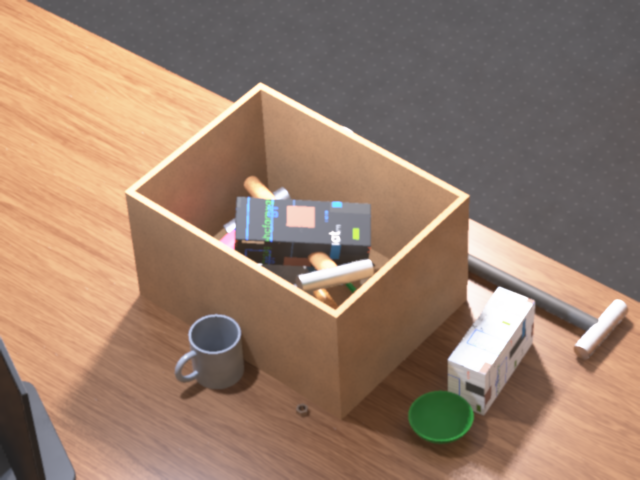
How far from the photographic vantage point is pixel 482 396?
3.005 metres

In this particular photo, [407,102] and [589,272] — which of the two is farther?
[407,102]

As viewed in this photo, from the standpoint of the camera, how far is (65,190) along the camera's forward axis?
3391 millimetres

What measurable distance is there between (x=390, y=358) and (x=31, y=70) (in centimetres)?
91.8

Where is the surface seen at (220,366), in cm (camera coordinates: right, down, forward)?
(-14.4, 18.3, 305.2)

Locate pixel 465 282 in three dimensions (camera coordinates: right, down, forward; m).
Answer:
(0.218, 0.064, 3.160)

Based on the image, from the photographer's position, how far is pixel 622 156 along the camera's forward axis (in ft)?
15.486

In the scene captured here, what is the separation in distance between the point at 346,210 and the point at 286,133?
23.8 cm

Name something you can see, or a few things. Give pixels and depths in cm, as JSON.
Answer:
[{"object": "bowl", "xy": [440, 417], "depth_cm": 303.0}]

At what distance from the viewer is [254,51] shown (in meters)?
5.018

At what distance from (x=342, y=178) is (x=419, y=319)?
0.265 meters

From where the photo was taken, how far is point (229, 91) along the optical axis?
492.2 centimetres

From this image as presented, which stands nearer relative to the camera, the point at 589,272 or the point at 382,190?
the point at 382,190

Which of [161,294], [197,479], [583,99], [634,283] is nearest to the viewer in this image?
[197,479]

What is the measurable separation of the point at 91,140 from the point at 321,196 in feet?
1.430

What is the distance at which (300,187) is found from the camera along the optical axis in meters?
3.302

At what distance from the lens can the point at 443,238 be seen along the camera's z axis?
3032 mm

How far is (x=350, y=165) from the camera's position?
317.4 cm
